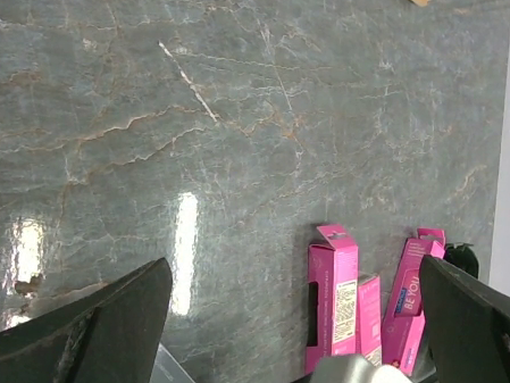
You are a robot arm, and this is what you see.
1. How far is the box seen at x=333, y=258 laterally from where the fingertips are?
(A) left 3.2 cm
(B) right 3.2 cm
(B)
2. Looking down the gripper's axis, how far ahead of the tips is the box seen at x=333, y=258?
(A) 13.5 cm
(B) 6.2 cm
(A)
